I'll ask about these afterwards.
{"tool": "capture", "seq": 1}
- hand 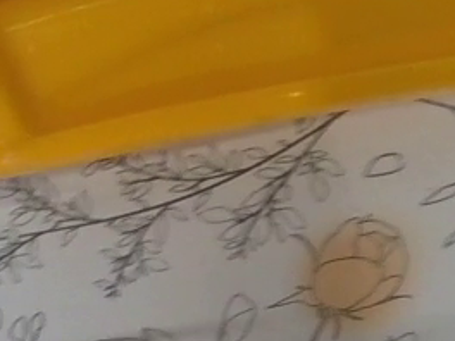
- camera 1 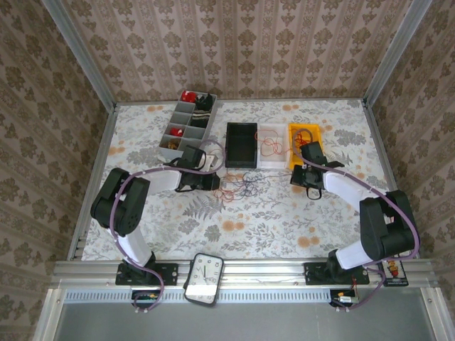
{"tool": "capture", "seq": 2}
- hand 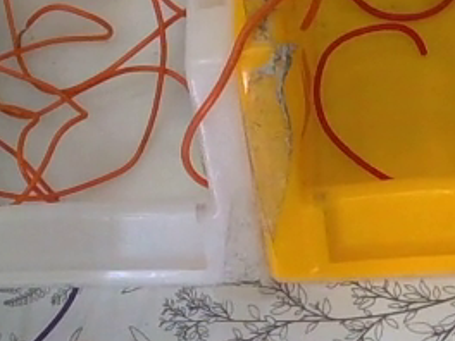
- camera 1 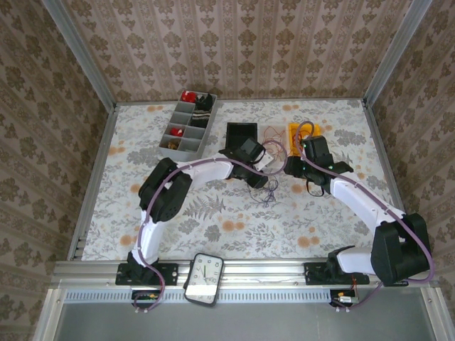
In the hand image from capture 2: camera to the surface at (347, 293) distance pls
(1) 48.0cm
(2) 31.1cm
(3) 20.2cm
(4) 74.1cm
3
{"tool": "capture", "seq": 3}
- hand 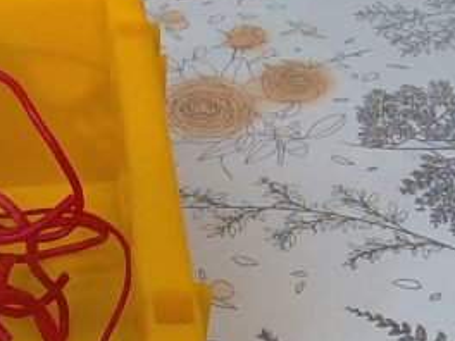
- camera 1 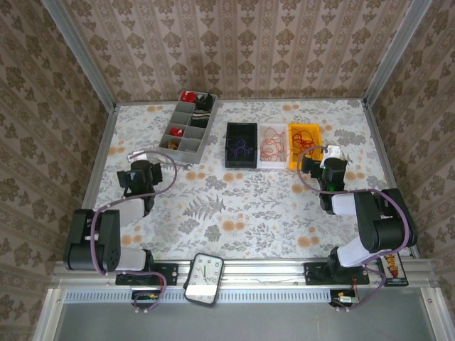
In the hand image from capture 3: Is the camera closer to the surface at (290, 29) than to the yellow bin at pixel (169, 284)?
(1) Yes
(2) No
2
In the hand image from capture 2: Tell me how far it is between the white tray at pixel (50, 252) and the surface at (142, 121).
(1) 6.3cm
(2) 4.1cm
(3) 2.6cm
1
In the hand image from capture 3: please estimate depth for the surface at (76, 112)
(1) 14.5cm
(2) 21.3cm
2
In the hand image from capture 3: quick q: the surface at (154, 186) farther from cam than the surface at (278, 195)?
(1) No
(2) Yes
1
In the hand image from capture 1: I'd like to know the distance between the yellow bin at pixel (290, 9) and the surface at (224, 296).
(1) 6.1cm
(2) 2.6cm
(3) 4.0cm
1
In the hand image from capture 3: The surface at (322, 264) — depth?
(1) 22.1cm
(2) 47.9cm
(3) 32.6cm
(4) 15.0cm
1
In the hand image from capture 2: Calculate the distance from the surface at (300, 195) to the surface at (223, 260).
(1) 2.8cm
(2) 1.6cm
1
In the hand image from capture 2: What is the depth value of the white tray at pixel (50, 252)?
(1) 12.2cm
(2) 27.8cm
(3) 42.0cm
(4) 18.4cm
4
